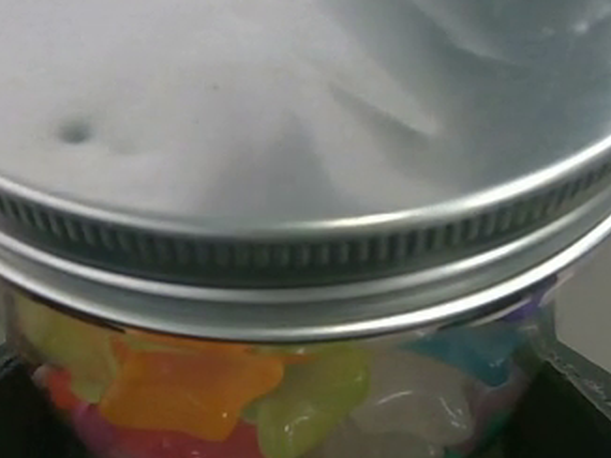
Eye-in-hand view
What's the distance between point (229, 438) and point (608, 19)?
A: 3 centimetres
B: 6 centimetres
B
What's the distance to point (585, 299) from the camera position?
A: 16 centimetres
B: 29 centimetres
A
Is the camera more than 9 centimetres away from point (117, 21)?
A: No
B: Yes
A
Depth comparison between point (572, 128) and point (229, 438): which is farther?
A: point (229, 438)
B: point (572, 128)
A
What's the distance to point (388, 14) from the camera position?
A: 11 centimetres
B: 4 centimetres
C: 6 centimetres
C
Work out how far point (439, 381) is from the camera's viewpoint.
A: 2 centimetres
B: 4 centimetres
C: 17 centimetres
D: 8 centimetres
D
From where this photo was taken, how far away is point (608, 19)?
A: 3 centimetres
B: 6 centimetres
B
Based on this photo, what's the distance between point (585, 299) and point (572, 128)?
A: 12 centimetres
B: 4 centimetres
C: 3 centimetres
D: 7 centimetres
A
